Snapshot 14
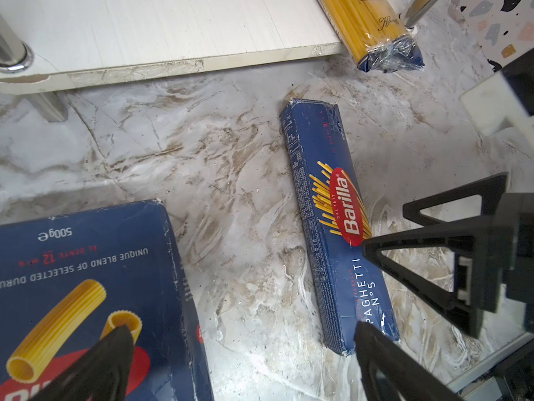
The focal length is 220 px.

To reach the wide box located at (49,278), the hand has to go left.
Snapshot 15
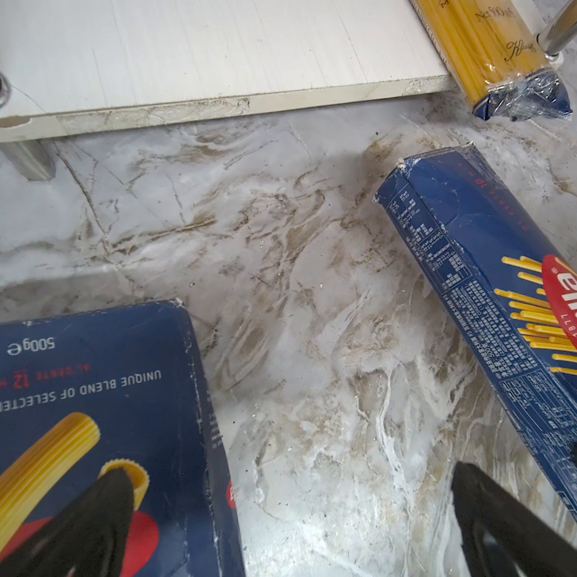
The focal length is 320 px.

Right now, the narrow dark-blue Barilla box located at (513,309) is 159mm from the gripper tips.
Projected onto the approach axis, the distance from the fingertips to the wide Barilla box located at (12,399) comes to 46mm.
